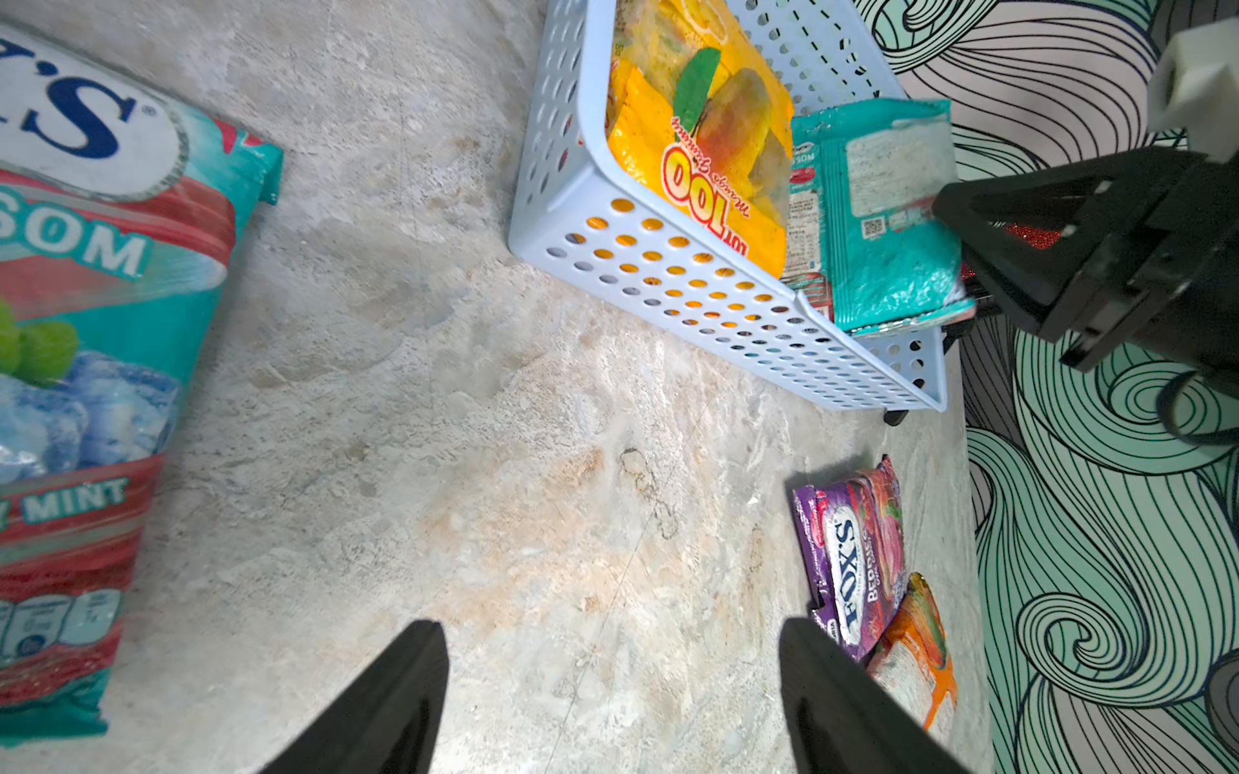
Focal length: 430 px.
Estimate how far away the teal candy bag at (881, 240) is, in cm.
27.1
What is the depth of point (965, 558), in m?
0.579
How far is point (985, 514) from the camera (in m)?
0.673
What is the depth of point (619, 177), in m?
0.137
